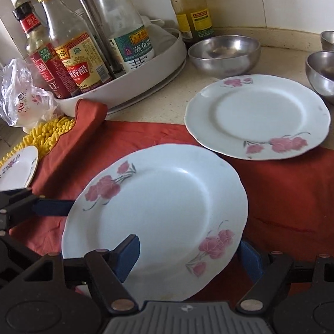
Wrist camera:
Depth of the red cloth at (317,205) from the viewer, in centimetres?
15.8 centimetres.
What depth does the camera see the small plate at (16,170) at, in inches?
13.8 inches.
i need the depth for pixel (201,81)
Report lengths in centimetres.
35.2 centimetres.
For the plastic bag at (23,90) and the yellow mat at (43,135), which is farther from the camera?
The yellow mat.
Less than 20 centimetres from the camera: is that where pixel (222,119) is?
No.
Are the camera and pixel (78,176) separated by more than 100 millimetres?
Yes.
